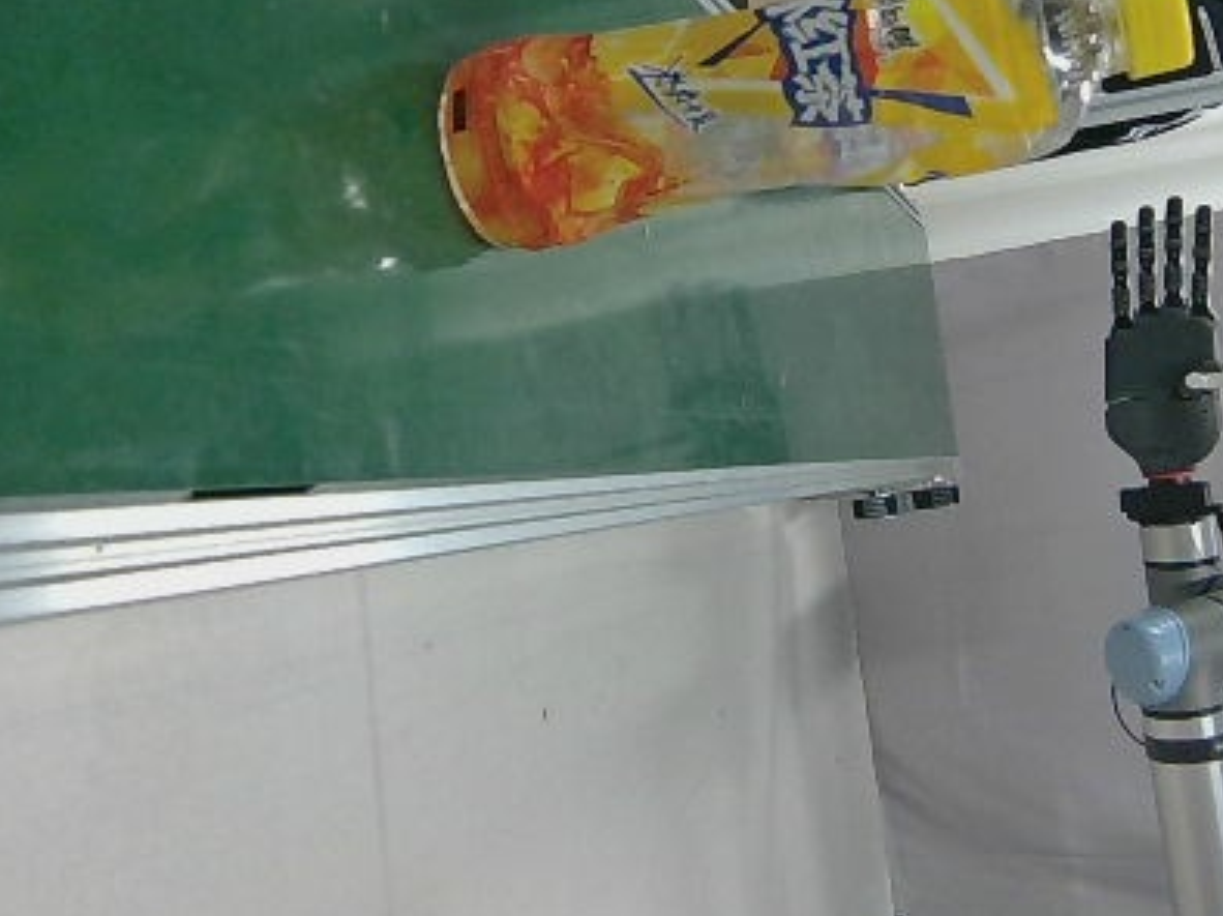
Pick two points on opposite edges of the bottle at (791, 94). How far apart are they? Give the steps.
Real span ~ 21.9 cm
Endpoints: (445, 169), (1186, 10)
Apparent span = sqrt((1186 - 445)**2 + (169 - 10)**2) = 758 px
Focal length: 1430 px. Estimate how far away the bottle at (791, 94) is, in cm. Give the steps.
Depth = focal length * real span / apparent span = 1430 * 21.9 / 758 = 41.3 cm
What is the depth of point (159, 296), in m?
0.285
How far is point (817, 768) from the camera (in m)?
1.539
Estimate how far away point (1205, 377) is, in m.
1.363
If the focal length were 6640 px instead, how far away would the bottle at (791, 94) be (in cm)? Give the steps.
Depth = focal length * real span / apparent span = 6640 * 21.9 / 758 = 191.8 cm
